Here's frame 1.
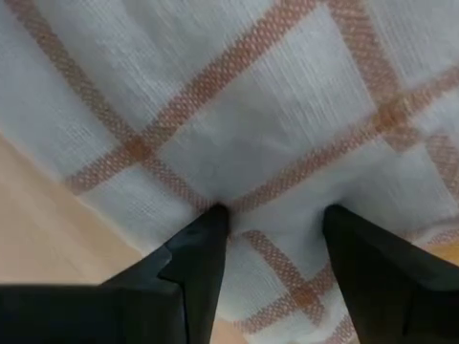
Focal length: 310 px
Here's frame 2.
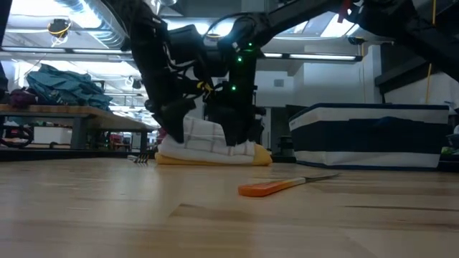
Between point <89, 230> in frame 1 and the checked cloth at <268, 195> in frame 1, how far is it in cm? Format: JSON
{"value_cm": 7.7}
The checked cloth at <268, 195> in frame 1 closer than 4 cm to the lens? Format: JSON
{"value": false}
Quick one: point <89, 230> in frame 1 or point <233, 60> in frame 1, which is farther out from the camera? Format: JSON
{"value": "point <89, 230> in frame 1"}
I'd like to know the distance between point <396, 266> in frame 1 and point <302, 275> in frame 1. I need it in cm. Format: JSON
{"value_cm": 5.0}
